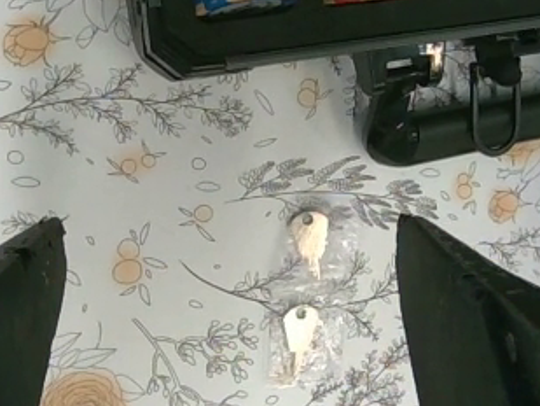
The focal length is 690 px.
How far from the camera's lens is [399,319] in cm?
35.5

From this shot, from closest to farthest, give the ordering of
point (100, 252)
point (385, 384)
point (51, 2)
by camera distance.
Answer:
1. point (51, 2)
2. point (100, 252)
3. point (385, 384)

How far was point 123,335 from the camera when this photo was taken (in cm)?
30.6

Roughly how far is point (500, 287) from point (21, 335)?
0.08m

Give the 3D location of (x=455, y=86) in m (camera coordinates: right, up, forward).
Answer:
(0.094, 0.060, 0.351)

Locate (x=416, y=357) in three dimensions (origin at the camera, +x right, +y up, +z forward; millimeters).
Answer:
(29, -30, 138)

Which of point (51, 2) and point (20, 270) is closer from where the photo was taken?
point (20, 270)

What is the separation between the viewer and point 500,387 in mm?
96

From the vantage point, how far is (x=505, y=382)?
94 mm

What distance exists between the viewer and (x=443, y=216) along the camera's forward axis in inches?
14.06

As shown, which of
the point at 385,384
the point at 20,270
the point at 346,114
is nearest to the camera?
the point at 20,270

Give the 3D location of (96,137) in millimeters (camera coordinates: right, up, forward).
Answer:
(-75, 28, 291)

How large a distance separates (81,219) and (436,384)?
0.663ft

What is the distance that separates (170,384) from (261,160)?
0.361 feet

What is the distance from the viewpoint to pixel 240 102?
31.2cm

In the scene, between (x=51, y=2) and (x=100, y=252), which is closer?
(x=51, y=2)

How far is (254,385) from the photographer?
0.33 m

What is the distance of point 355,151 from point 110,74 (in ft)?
0.40

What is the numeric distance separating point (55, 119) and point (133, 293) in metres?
0.08

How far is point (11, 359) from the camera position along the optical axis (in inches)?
4.50

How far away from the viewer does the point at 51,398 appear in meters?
0.30

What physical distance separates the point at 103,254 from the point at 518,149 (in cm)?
22.2

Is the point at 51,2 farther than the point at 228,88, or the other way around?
the point at 228,88
